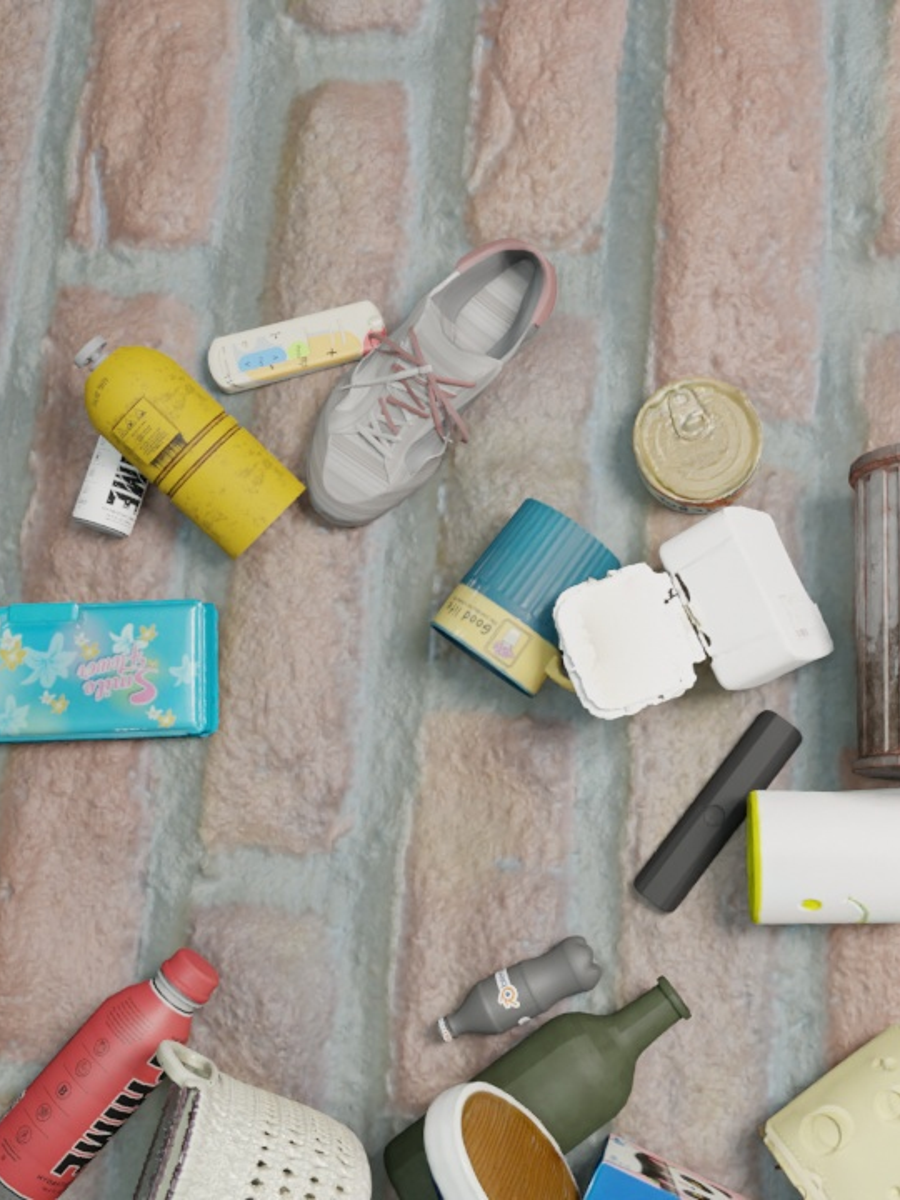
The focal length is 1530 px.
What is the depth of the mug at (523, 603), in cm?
99.2
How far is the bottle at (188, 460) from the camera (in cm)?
101.3
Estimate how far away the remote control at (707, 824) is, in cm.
99.5
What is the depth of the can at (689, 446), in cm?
102.0
